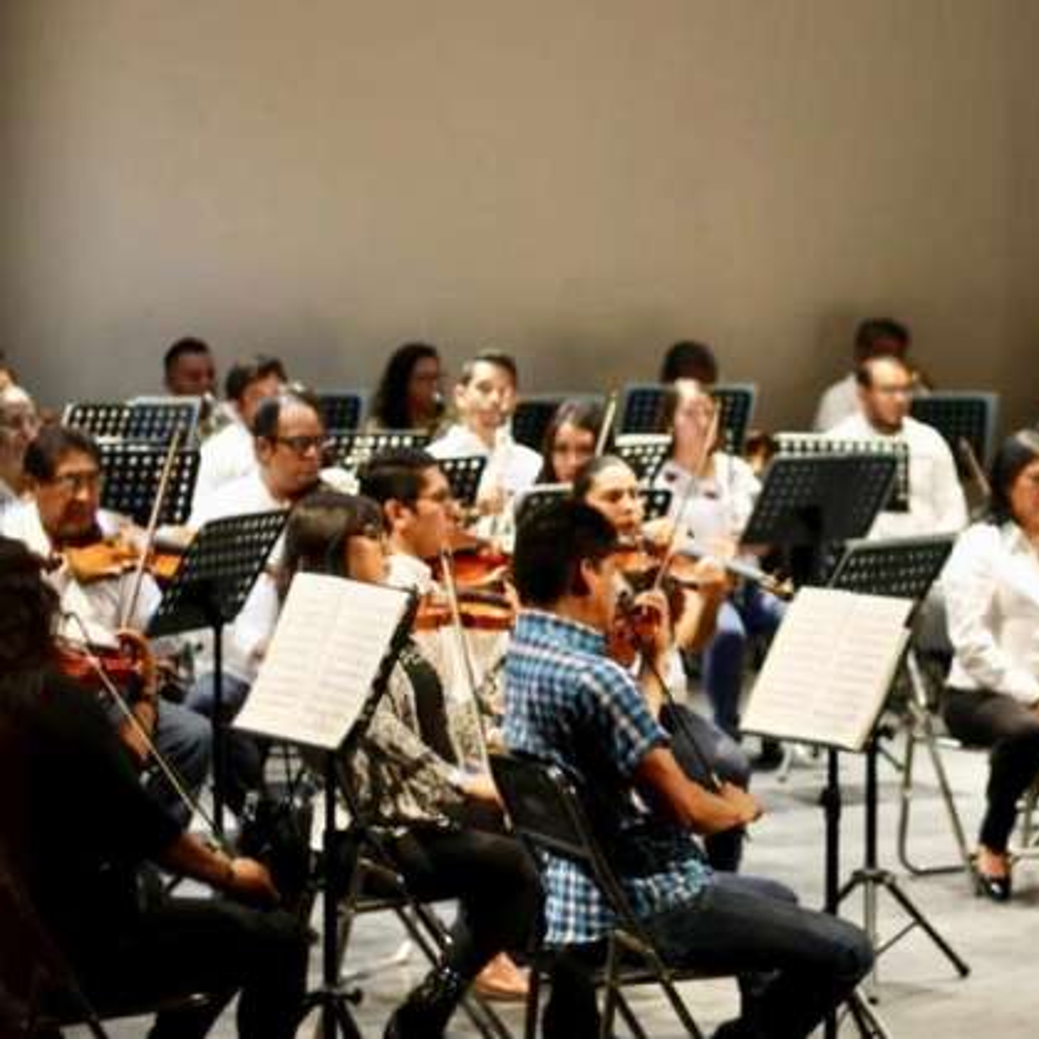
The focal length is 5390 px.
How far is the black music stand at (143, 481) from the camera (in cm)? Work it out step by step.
Opposite edges: (101, 485), (195, 485)
Actual size ≈ 24.4 cm
Apparent size = 195 - 101 = 94 px
Distance from the camera = focal length · actual size / apparent size = 5390 · 24.4 / 94 = 1399.1 cm
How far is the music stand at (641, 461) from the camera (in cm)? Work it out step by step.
Opposite edges: (603, 452), (668, 452)
Actual size ≈ 19.7 cm
Apparent size = 668 - 603 = 65 px
Distance from the camera = focal length · actual size / apparent size = 5390 · 19.7 / 65 = 1633.6 cm
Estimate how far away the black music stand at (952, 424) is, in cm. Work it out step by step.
Opposite edges: (911, 413), (999, 413)
Actual size ≈ 33.5 cm
Apparent size = 999 - 911 = 88 px
Distance from the camera = focal length · actual size / apparent size = 5390 · 33.5 / 88 = 2051.9 cm
